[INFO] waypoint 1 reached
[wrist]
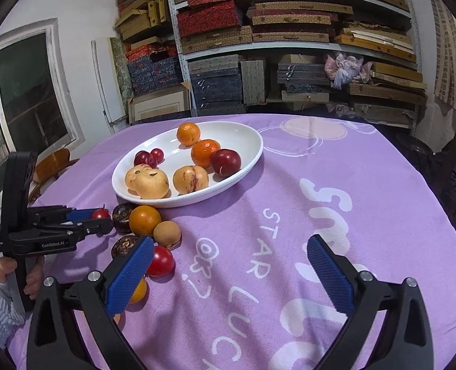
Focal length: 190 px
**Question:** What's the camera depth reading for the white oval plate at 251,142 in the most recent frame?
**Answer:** 0.308 meters

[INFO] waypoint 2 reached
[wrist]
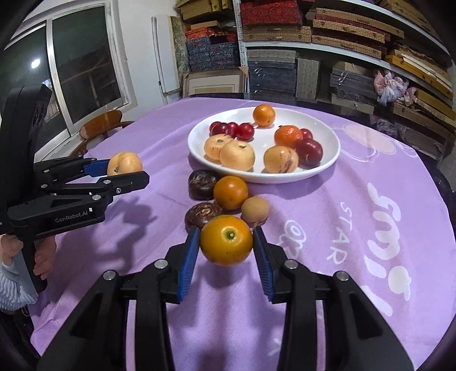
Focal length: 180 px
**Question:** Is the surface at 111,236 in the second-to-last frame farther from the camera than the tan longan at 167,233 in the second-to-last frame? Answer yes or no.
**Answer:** Yes

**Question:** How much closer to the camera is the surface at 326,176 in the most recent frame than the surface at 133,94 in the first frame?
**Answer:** 1.282 meters

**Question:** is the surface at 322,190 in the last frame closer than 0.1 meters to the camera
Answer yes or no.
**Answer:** No

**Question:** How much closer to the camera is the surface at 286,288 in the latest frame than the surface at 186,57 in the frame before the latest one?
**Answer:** 1.113 meters

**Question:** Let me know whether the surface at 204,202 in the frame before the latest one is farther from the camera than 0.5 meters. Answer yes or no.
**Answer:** No

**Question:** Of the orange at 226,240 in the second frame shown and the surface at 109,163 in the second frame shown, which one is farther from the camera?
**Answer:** The surface at 109,163 in the second frame shown

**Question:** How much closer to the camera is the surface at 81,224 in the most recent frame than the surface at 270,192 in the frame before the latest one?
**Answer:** 0.146 meters

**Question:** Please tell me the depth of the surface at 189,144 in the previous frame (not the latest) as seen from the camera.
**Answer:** 0.365 meters

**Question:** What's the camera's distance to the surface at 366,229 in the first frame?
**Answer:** 0.162 meters

